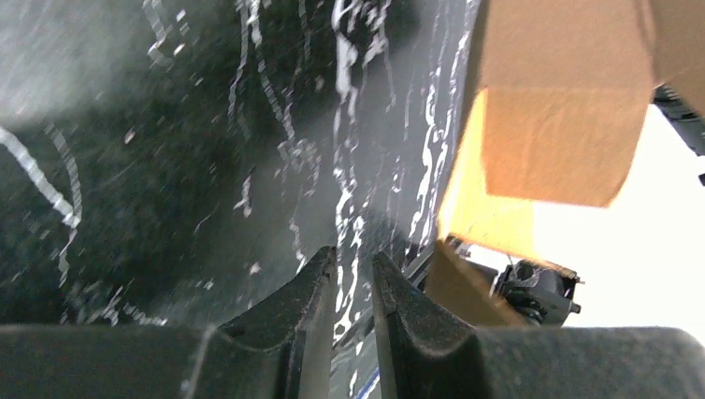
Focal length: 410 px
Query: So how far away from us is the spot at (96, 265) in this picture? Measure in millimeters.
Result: 114 millimeters.
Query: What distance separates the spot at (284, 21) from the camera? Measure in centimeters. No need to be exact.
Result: 15 centimeters, roughly.
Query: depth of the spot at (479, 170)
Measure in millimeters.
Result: That's 139 millimeters.
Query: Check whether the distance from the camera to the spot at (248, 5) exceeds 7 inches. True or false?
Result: False.
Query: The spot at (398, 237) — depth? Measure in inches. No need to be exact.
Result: Depth: 13 inches.
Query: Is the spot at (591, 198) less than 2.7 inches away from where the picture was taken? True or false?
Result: False.
